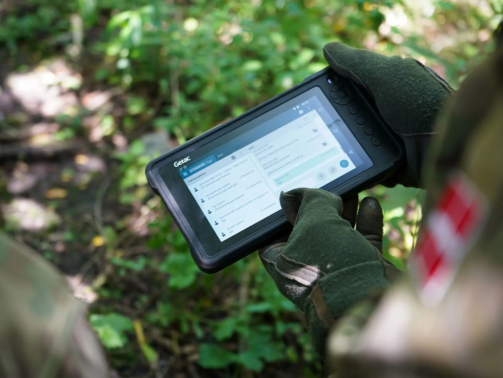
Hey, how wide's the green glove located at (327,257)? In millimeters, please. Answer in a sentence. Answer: The width of the green glove located at (327,257) is 120 mm.
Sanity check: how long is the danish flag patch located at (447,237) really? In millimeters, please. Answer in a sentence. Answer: The longest measurement of the danish flag patch located at (447,237) is around 76 mm.
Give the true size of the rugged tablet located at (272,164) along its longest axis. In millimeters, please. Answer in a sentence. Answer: At full length, the rugged tablet located at (272,164) measures close to 237 mm.
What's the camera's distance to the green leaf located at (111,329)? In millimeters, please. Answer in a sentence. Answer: The photo places the green leaf located at (111,329) at a depth of 725 mm.
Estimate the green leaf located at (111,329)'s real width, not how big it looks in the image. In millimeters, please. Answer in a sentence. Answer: A gripper closing on the green leaf located at (111,329) needs an opening of about 52 mm.
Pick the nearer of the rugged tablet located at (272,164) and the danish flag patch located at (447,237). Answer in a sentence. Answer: In the comparison between the rugged tablet located at (272,164) and the danish flag patch located at (447,237), the closer to the camera is the danish flag patch.
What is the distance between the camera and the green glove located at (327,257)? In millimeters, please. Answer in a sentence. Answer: The green glove located at (327,257) is at a depth of 506 mm.
